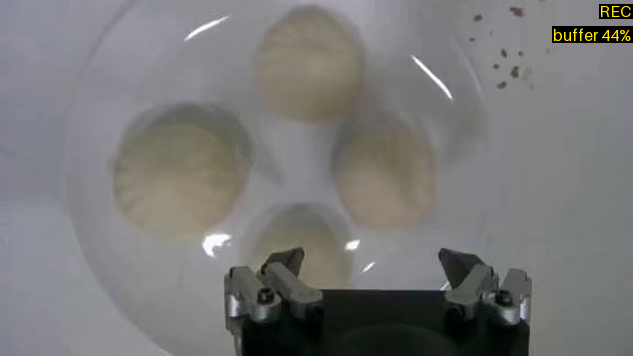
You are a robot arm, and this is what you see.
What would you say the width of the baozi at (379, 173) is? About 3.4 inches.
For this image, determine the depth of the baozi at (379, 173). About 12.0 inches.
